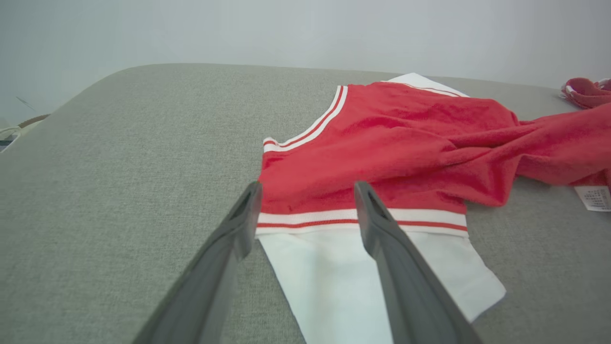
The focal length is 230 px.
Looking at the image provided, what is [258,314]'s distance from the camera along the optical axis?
0.137m

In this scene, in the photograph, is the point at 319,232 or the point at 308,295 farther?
the point at 319,232

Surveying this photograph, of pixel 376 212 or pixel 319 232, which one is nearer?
pixel 376 212

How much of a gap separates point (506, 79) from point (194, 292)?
88.1 cm

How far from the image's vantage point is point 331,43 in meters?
0.552

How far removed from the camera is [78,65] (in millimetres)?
536

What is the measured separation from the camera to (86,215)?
16.8 cm

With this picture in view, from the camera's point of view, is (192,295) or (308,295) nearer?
(192,295)

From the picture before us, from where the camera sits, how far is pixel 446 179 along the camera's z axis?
19.2 cm

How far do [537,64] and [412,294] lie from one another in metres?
0.895

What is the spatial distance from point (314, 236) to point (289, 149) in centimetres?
8.7

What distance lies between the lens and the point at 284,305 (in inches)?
5.55

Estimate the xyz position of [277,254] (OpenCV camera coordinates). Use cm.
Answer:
(-1.7, 6.0, 15.7)

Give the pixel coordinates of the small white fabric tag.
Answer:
(593, 198)

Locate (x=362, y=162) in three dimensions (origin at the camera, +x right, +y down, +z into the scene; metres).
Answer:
(0.047, -0.003, 0.186)

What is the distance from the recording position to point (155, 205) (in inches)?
6.95

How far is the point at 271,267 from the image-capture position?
154 millimetres

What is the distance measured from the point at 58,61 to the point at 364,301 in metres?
0.806
